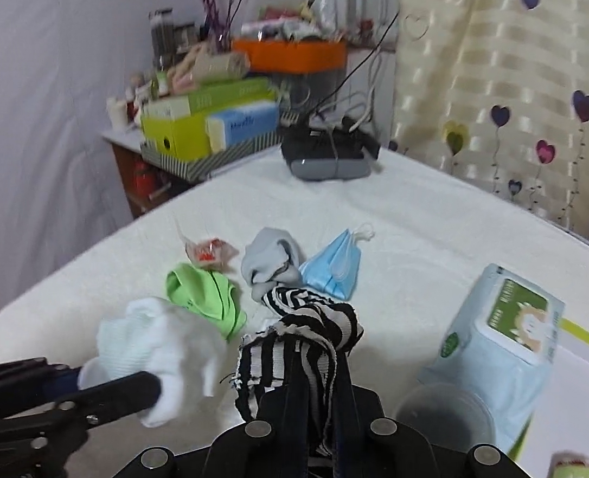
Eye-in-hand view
1. Is the spot at pixel (x=383, y=419) less than 6 centimeters out from the lens? Write 1 for yes and 0 for no.
0
2. How far is the spot at pixel (x=422, y=199) from me, looking through this camera?
48.3 centimeters
3. What distance is the spot at pixel (x=113, y=267) from the camera at?
38.0 centimeters
